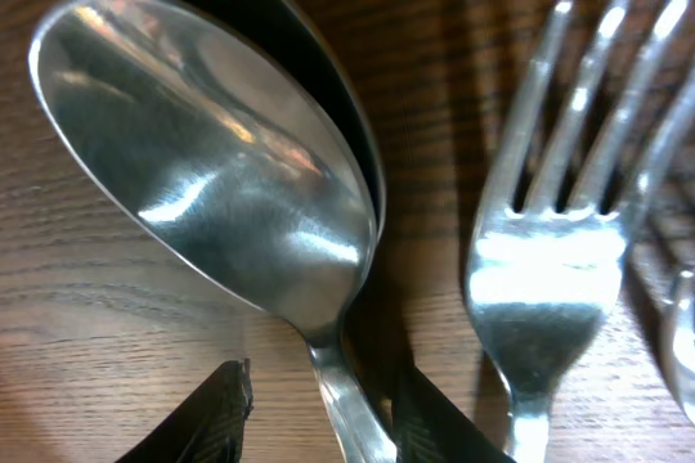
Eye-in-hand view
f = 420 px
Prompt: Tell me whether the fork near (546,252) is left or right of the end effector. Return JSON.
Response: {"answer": "right"}

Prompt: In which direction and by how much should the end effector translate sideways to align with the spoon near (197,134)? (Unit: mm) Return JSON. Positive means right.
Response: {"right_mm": -21}

